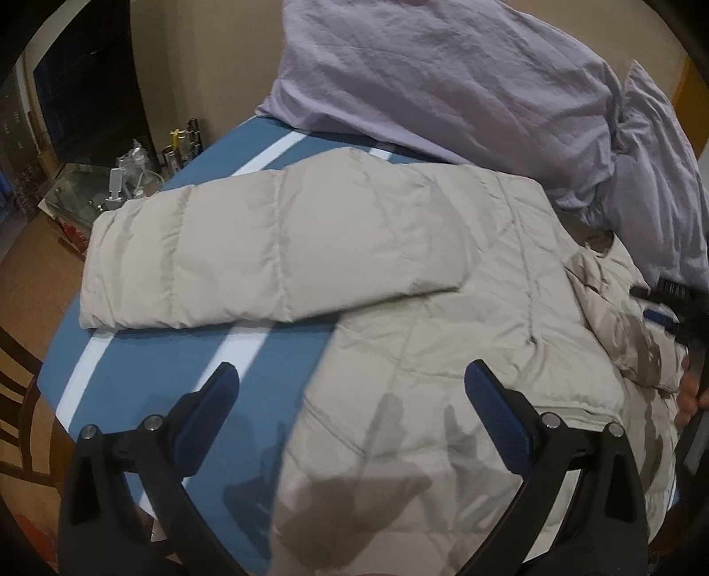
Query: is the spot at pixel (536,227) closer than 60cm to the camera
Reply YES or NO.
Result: YES
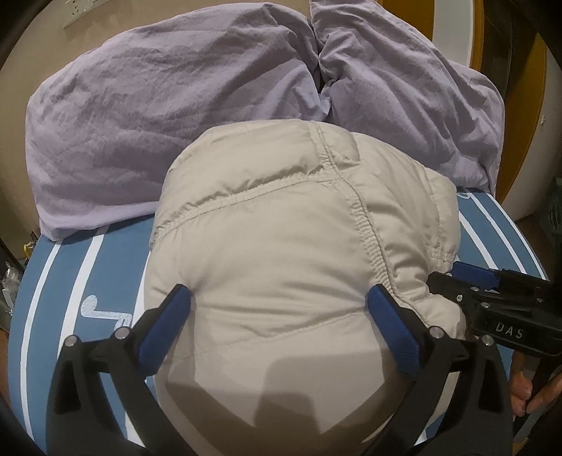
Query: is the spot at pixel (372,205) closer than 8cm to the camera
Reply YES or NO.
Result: NO
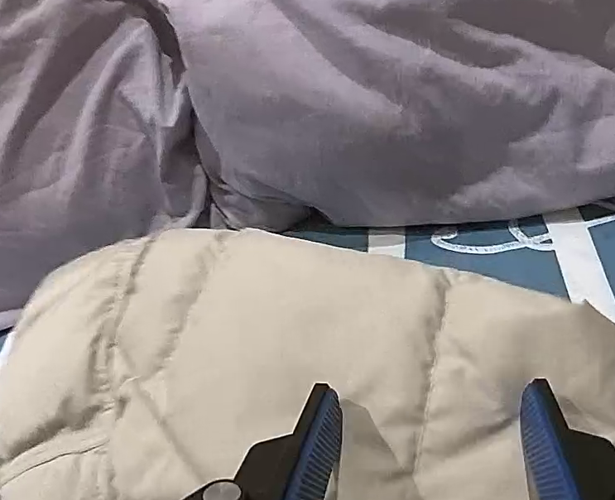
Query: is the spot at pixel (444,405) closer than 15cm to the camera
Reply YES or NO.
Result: YES
